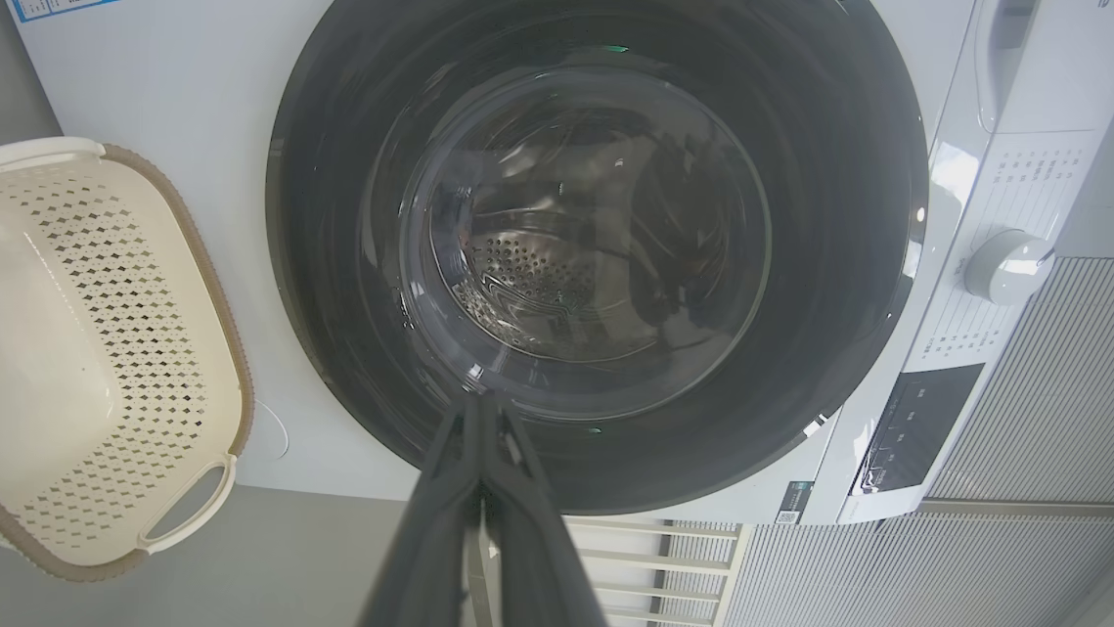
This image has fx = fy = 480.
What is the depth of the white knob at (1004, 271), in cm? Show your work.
True span ~ 5.2 cm
Opposite edges: (992, 302), (1022, 230)
Apparent span = sqrt((1022 - 992)**2 + (302 - 230)**2) = 78 px
Depth = focal length * true span / apparent span = 480 * 5.2 / 78 = 32.0 cm
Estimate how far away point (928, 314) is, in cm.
34.7
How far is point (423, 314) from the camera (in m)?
0.413
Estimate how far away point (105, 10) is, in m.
0.330
